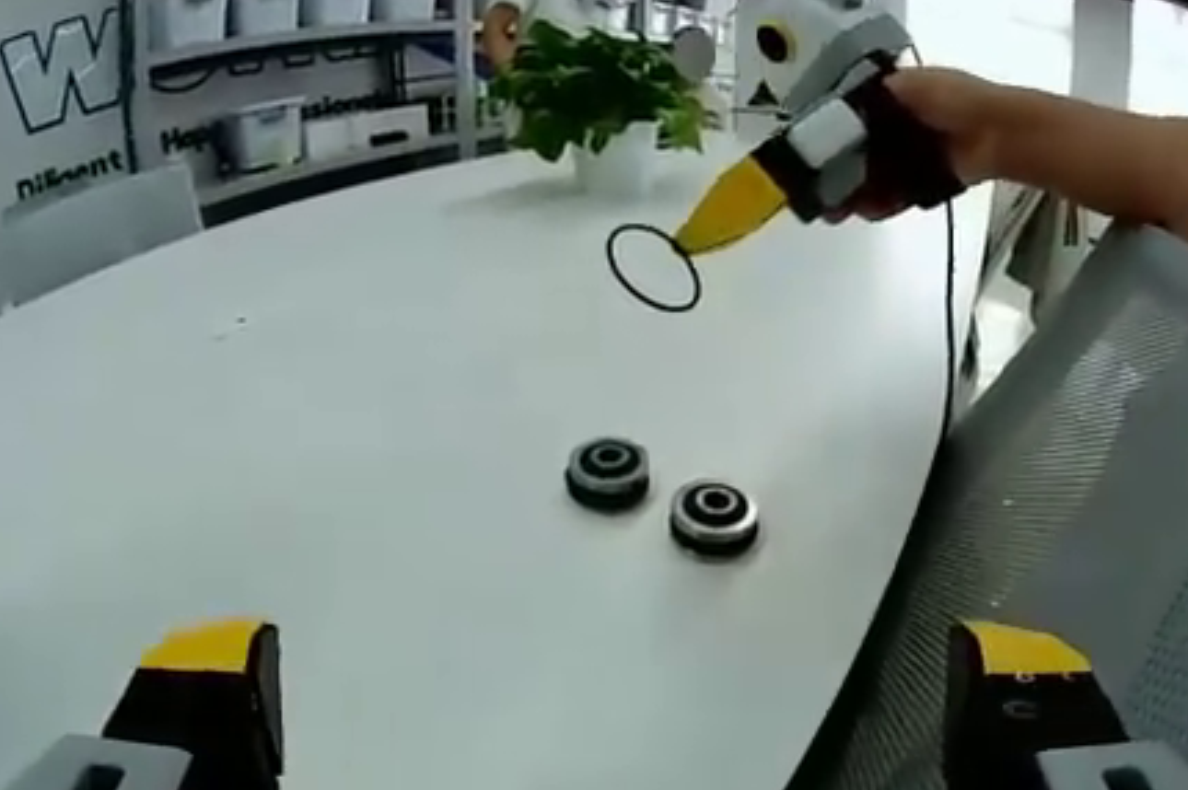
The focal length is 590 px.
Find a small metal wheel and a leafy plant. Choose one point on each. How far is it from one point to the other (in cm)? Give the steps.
Small metal wheel: pixel (609, 468), depth ≈ 28.9 cm
Leafy plant: pixel (578, 87), depth ≈ 84.0 cm
Difference across the image ≈ 49.5 cm
Depth difference = 84.0 - 28.9 = 55.1 cm
Total distance = sqrt(difference across the image^2 + depth difference^2) = sqrt(49.5^2 + 55.1^2) = 74.1 cm
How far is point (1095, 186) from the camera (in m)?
0.240
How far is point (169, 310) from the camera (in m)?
0.536
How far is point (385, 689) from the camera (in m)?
0.190
